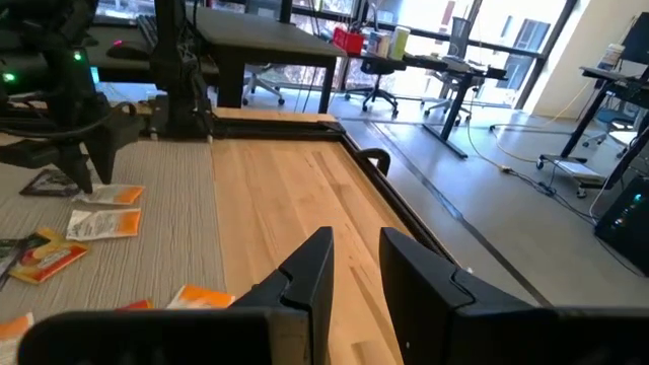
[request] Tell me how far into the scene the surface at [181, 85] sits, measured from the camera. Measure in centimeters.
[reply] 63.1
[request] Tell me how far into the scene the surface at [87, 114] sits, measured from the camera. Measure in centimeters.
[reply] 42.5
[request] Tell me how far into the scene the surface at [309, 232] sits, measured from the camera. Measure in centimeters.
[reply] 51.0
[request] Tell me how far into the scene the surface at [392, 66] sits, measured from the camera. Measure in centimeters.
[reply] 252.5
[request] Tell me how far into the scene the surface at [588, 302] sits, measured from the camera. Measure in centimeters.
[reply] 179.6
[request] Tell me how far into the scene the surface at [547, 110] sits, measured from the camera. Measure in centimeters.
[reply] 488.7
